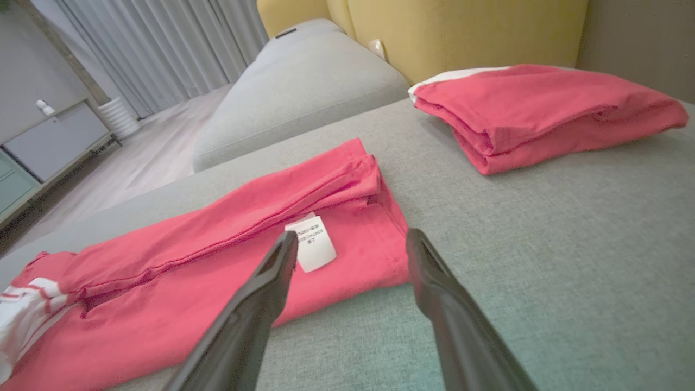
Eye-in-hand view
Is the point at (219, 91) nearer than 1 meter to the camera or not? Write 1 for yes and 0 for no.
0

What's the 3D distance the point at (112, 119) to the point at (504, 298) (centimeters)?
Somewhere around 372.5 centimeters.

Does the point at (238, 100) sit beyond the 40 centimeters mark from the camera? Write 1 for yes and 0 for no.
1

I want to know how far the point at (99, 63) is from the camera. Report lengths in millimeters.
About 3024 millimeters from the camera.

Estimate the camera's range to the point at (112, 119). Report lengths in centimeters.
I'd estimate 267.3 centimeters.

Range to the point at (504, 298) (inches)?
It's roughly 5.6 inches from the lens.

